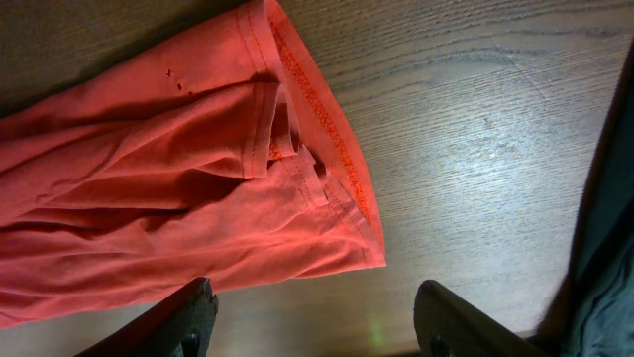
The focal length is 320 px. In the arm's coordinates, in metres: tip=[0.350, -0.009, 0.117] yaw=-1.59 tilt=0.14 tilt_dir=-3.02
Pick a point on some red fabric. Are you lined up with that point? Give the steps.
Red fabric: at (183, 172)
Going straight down, the gripper lands at: (311, 127)
Error right in the image ≈ -0.082 m
Error up in the image ≈ -0.029 m
Image right, in the arm's axes = (cos(yaw), sin(yaw)) = (cos(-1.59), sin(-1.59)) = (-0.019, -1.000)
Image up, in the arm's axes = (-sin(yaw), cos(yaw)) = (1.000, -0.019)
Move = error right × image right + error up × image up = -0.082 × (-0.019, -1.000) + (-0.029) × (1.000, -0.019) = (-0.027, 0.083) m
Target = tip + move = (0.350, -0.009) + (-0.027, 0.083) = (0.323, 0.074) m
Distance to move = √((-0.027)² + 0.083²) = 0.087 m
Lined up (within 0.02 m)? 0.087 ≥ 0.02, so no
